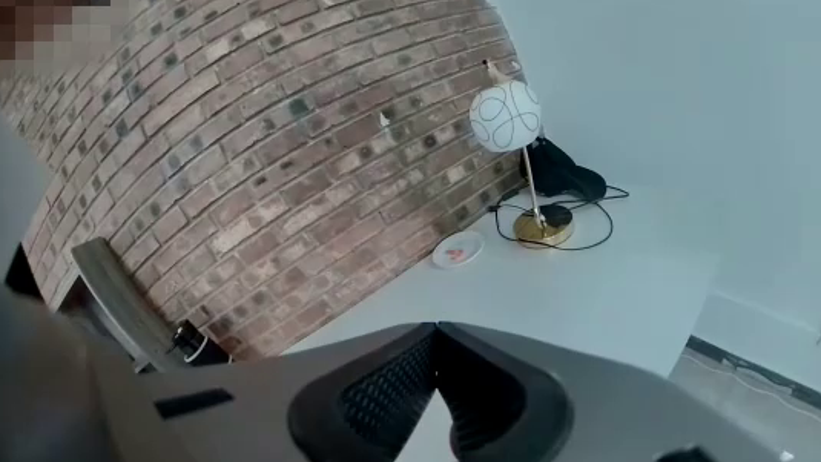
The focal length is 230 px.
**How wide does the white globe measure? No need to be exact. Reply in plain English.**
Looks like 5in.

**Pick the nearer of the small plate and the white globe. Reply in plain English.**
The white globe sits closer.

